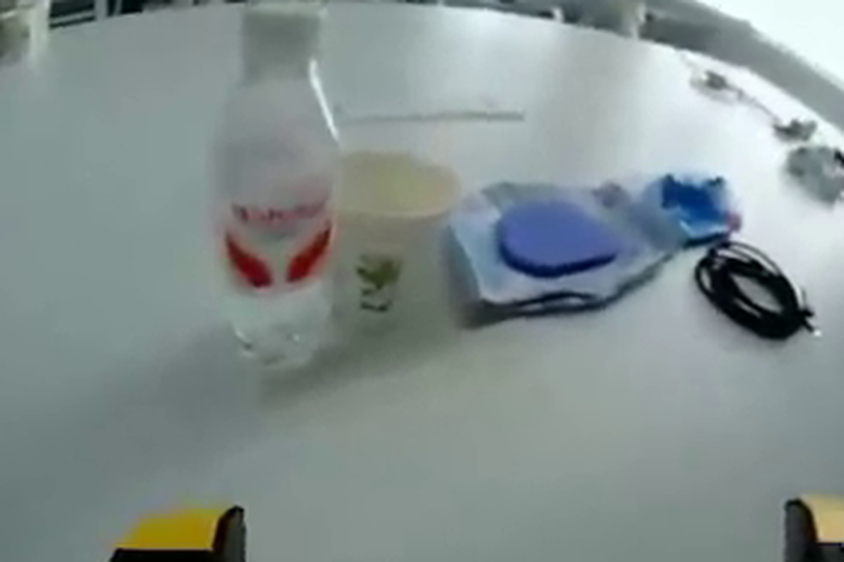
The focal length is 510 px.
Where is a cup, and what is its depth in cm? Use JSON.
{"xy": [396, 198], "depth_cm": 25.2}
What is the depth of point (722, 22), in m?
2.22
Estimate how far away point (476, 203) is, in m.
0.39
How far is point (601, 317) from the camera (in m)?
0.35
